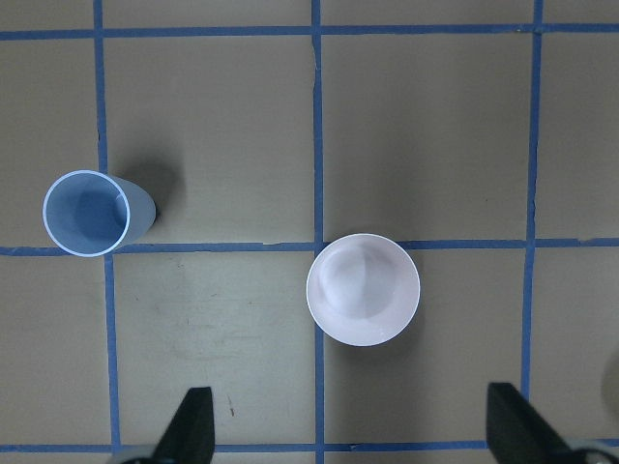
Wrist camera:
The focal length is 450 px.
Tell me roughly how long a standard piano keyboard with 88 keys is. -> A standard 88-key piano keyboard is about 1.2 metres long.
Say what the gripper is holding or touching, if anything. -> Nothing that can be seen
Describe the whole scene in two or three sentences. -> A camera looks down on a plain greyish-brown surface marked with a grid of blue lines. A blue cup lies at the left, and a pale pinkish bowl sits near the middle. Two dark gripper fingers show at the bottom edge, with a bit of something pale at the bottom right.
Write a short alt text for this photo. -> Blue cup and pale bowl on a blue-lined grid
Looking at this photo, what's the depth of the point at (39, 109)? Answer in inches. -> 19.5 inches
